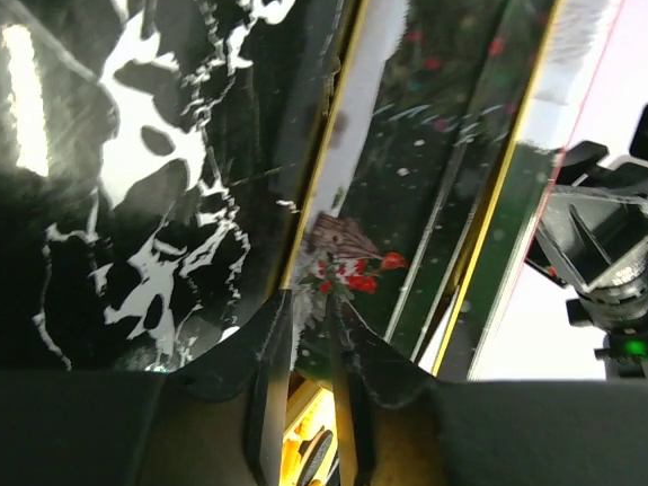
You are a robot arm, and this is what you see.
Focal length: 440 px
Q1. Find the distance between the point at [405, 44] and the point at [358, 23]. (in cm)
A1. As the crow flies, the point at [405, 44] to the point at [358, 23] is 1.7 centimeters.

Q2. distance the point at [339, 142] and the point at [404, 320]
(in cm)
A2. The point at [404, 320] lies at a distance from the point at [339, 142] of about 6.6 centimeters.

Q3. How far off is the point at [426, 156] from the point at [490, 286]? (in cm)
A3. As the crow flies, the point at [490, 286] to the point at [426, 156] is 4.8 centimeters.

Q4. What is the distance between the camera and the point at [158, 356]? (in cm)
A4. The point at [158, 356] lies at roughly 11.4 centimeters from the camera.

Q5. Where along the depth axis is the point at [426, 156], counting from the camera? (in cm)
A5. The range from the camera to the point at [426, 156] is 14.3 centimeters.

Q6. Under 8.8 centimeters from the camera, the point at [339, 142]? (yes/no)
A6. no

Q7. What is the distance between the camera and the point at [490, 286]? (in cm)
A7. The z-distance from the camera to the point at [490, 286] is 14.5 centimeters.

